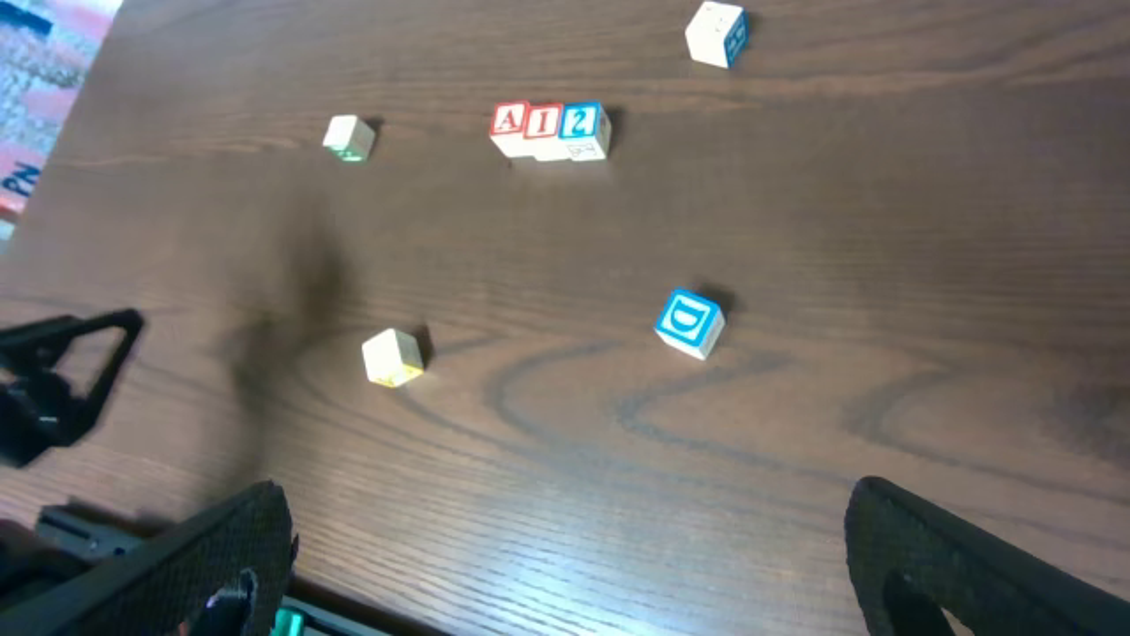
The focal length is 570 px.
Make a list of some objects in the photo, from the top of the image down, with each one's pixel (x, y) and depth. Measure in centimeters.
small letter cube: [717, 34]; 39.3 cm
small letter cube: [511, 119]; 44.3 cm
small letter cube: [585, 133]; 41.1 cm
small letter cube: [541, 133]; 42.7 cm
small letter cube: [346, 136]; 51.5 cm
small letter cube: [691, 324]; 33.8 cm
small letter cube: [392, 357]; 41.7 cm

